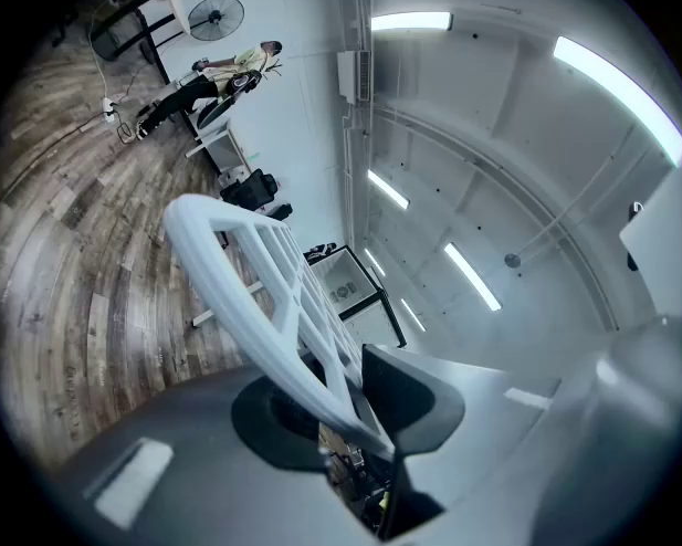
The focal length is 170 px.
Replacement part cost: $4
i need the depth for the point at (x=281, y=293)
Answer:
0.07 metres
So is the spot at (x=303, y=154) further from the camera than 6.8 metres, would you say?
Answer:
No
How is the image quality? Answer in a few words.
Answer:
Brightly lit, slightly soft, with fisheye distortion.
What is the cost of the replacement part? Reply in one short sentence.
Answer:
The replacement part costs $4.
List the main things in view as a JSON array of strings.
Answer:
["white lattice-like object", "gripper", "person", "fan", "ceiling lights", "wood-look floor", "white walls", "power cord", "black-framed structure"]
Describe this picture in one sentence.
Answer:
A sideways fisheye view of a white-walled room with a wood-look floor shows a white lattice-like object close to the camera between dark gripper parts, with a person standing in the background.
